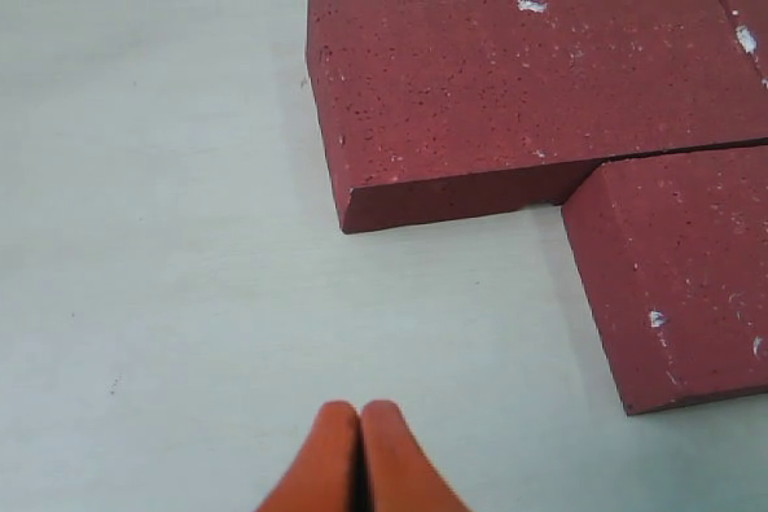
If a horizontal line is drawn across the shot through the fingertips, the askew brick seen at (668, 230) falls above it.
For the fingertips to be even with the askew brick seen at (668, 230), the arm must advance 19.6 cm.
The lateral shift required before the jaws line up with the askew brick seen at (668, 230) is 15.0 cm right.
